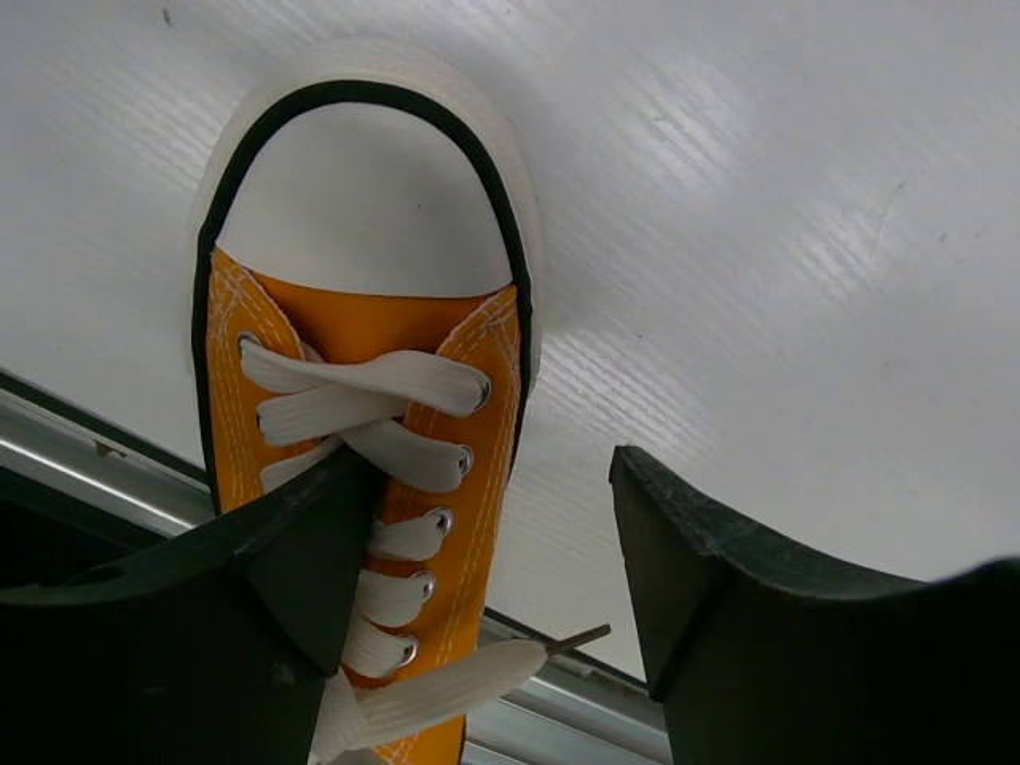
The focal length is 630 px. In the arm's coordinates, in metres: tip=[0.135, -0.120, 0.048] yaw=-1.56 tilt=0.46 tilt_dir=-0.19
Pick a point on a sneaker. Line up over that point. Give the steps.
Sneaker: pixel (367, 215)
Spot straight below the gripper: (490, 459)
Gap right in the picture ≈ -0.021 m
Gap up in the picture ≈ 0.058 m
Picture right, in the arm's axes = (cos(yaw), sin(yaw)) = (cos(-1.56), sin(-1.56)) = (0.011, -1.000)
Picture up, in the arm's axes = (-sin(yaw), cos(yaw)) = (1.000, 0.011)
Move = gap right × picture right + gap up × picture up = -0.021 × (0.011, -1.000) + 0.058 × (1.000, 0.011) = (0.058, 0.022) m
Goal = tip + move = (0.135, -0.120) + (0.058, 0.022) = (0.193, -0.098) m
Distance to move = √(0.058² + 0.022²) = 0.062 m
Already lined up (within 0.02 m)? 0.062 ≥ 0.02, so no
